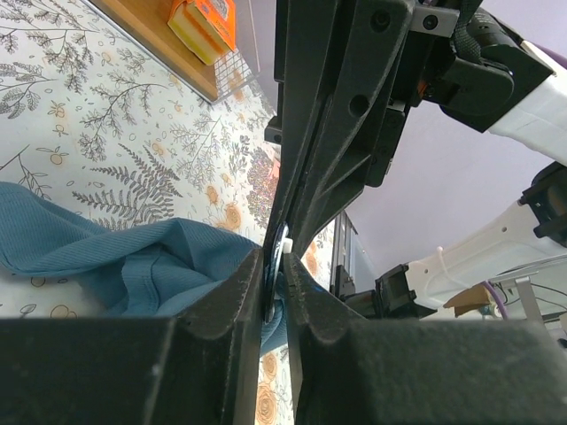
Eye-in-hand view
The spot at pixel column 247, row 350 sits 0.086 meters from the camera.
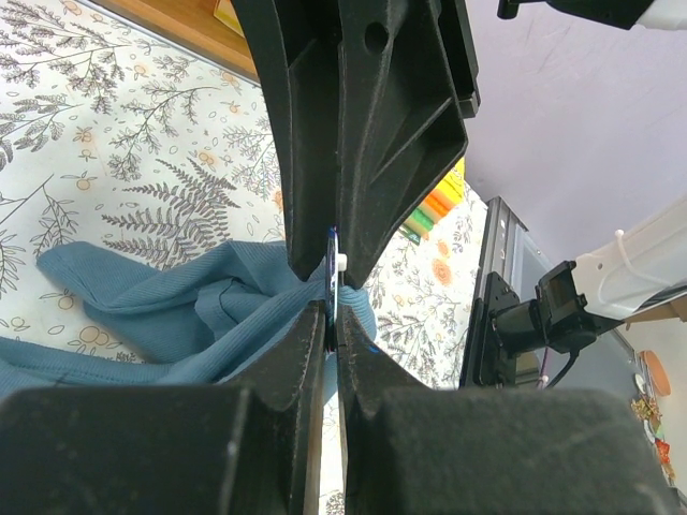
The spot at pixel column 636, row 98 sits 0.582 meters from the camera.
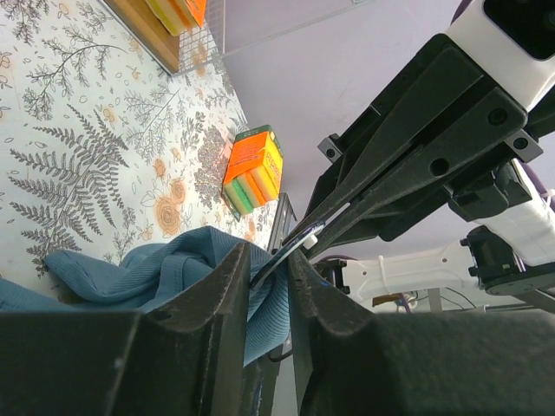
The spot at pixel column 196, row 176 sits 0.464 meters from the camera.
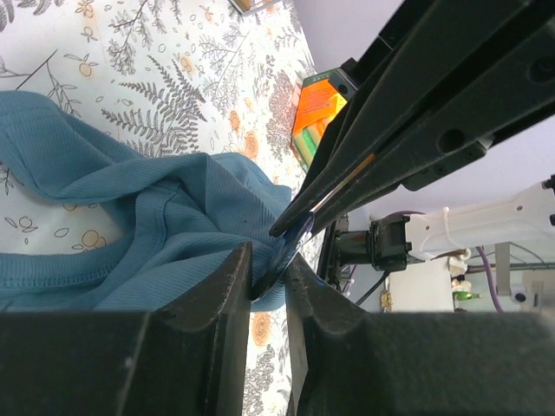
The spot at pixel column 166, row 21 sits 0.289 meters from the camera.
